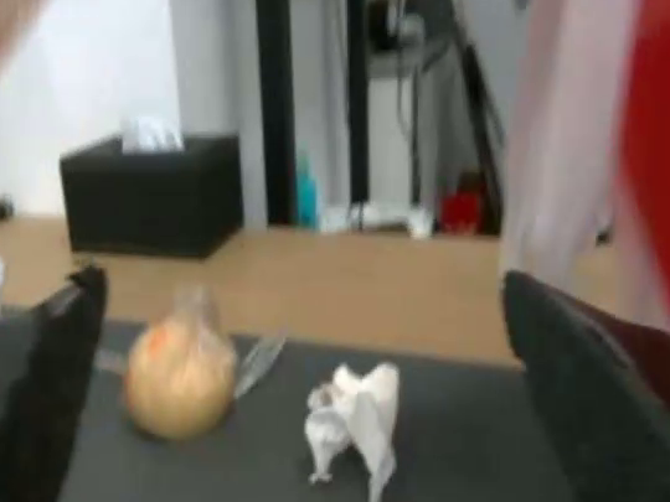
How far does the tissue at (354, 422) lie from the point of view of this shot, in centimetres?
Around 37.8 centimetres.

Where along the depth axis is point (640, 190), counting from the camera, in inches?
Around 7.4 inches.

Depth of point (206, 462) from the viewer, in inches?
Around 15.5 inches.

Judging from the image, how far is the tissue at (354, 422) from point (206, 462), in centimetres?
Around 10.3 centimetres.

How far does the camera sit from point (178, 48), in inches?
Around 34.2 inches.

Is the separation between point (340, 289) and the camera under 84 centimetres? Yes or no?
Yes.

